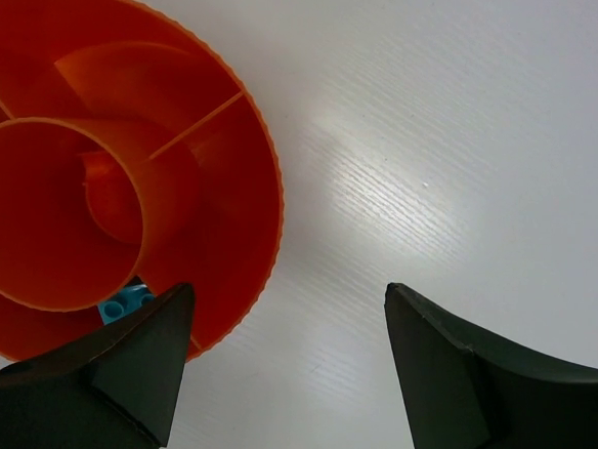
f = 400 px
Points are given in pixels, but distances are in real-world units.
Any idea how far point (x=344, y=282) is from point (x=458, y=256)? Answer in a sentence.
Answer: I'd say 7.5 centimetres.
What depth would a depth sensor at the camera report for point (x=381, y=273)? Tell me briefly.
Answer: Looks like 26.0 centimetres.
distance camera point (x=423, y=87)
Answer in a sentence.
Answer: The depth is 23.5 centimetres.
what's the real distance point (x=322, y=344) to point (x=381, y=273)
Answer in a sentence.
Answer: I'd say 6.3 centimetres.
point (x=516, y=190) further than 40 centimetres from cam
Answer yes or no.
Answer: No.
What is the distance between the camera and point (x=344, y=282)? Tell me briefly.
Answer: Roughly 26.0 centimetres from the viewpoint.
What's the depth of point (x=280, y=299) in this frame? Tell me briefly.
Answer: 26.1 centimetres from the camera.
